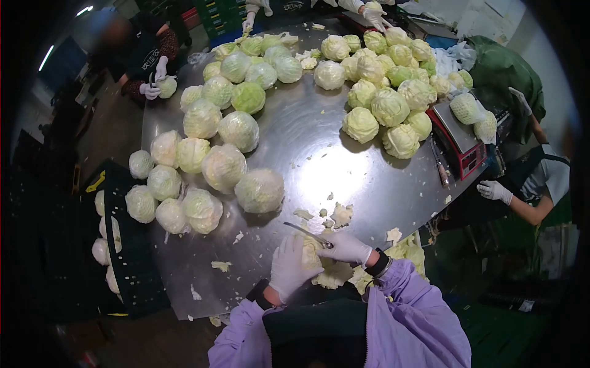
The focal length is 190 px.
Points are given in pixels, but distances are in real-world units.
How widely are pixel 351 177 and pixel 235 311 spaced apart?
0.51 metres

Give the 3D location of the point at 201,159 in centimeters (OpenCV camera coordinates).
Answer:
(-30.8, -7.0, 54.7)

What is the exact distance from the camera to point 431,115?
1.877 ft

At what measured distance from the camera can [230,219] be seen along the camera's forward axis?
625 millimetres

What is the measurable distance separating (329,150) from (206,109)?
0.44 metres

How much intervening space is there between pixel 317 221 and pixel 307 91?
51.2 centimetres

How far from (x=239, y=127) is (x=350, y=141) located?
0.38m

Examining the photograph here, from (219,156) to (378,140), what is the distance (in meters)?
0.53

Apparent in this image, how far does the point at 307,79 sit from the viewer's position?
0.73m

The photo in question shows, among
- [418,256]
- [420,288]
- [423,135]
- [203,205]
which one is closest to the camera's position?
[420,288]

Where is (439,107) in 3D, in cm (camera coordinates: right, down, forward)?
(55.9, -29.1, 54.2)

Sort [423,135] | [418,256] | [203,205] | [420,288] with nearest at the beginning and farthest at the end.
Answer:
1. [420,288]
2. [203,205]
3. [423,135]
4. [418,256]

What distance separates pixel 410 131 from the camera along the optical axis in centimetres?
50.6

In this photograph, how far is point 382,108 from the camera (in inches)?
19.67

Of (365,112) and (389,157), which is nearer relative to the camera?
(365,112)

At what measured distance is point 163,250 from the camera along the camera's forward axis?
0.56 metres

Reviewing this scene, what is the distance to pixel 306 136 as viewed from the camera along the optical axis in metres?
0.65

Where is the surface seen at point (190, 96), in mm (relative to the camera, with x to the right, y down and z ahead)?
(-430, -343, 613)

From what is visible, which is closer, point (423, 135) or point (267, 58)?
point (423, 135)

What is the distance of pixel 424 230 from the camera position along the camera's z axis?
125.9 cm

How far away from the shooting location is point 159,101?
771 millimetres

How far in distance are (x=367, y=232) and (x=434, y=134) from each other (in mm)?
515

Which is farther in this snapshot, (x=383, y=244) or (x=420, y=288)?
(x=383, y=244)
